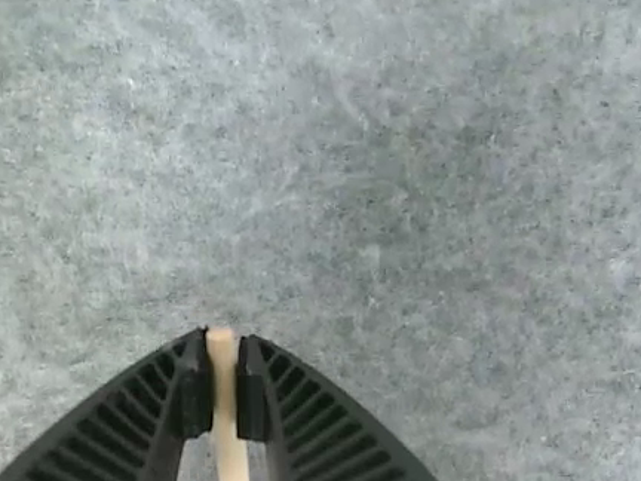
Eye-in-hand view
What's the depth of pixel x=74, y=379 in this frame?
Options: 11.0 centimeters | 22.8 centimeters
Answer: 22.8 centimeters
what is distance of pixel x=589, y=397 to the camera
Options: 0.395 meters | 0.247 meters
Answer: 0.247 meters
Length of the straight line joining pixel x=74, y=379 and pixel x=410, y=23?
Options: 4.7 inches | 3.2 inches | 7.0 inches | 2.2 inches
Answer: 7.0 inches
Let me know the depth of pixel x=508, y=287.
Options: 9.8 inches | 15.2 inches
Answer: 9.8 inches
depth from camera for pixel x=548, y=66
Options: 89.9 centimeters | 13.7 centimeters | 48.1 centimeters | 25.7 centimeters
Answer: 25.7 centimeters
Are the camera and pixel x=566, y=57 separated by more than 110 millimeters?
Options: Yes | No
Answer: Yes
